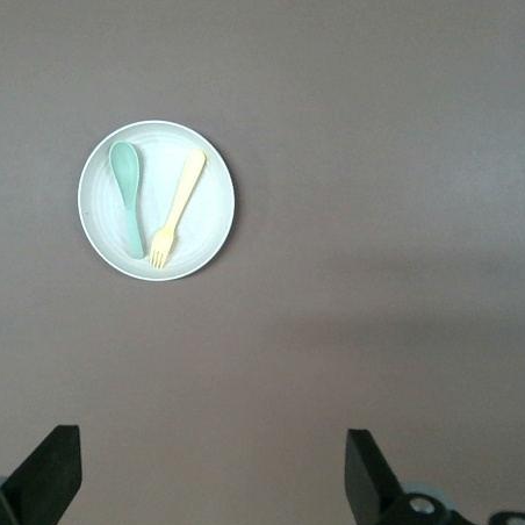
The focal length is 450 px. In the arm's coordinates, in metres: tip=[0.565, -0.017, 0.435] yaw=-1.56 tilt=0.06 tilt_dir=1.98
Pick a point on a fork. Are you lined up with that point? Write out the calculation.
Fork: pixel (163, 241)
Going straight down, the gripper lands at: (252, 294)
Gap right in the picture ~ -0.114 m
Gap up in the picture ~ 0.072 m
Picture right, in the arm's axes = (cos(yaw), sin(yaw)) = (cos(-1.56), sin(-1.56)) = (0.011, -1.000)
Picture up, in the arm's axes = (-sin(yaw), cos(yaw)) = (1.000, 0.011)
Move = gap right * picture right + gap up * picture up = -0.114 * (0.011, -1.000) + 0.072 * (1.000, 0.011) = (0.071, 0.115) m
Target = tip + move = (0.565, -0.017) + (0.071, 0.115) = (0.636, 0.098) m
Distance to move = sqrt(0.071**2 + 0.115**2) = 0.135 m
Lined up (within 0.02 m)? 0.135 >= 0.02, so no
